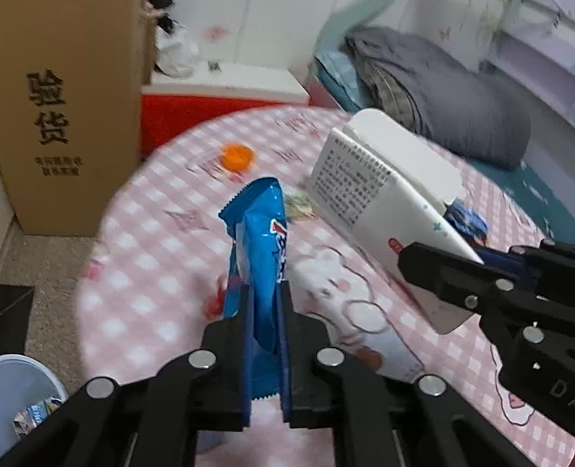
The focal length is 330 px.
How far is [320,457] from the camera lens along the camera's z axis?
5.99 inches

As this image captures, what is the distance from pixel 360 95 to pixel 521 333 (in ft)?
4.366

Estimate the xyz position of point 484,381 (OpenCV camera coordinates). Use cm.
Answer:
(15.8, 11.9, 20.8)

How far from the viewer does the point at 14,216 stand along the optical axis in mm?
880

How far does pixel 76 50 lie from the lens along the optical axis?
21.78 inches

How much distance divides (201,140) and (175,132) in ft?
3.207

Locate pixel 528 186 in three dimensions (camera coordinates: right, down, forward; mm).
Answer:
(1194, -201, 1292)

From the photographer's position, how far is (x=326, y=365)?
0.073 m

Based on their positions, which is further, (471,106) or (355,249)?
(471,106)

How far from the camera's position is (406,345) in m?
0.217

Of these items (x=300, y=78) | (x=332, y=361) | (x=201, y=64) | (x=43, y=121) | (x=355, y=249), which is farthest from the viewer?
(x=300, y=78)

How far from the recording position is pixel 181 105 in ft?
3.639

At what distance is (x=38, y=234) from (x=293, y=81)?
1218 millimetres

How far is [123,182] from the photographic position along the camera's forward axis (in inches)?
34.90

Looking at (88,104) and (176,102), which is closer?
(88,104)

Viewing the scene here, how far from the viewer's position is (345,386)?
66 millimetres

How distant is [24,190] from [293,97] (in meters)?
1.058

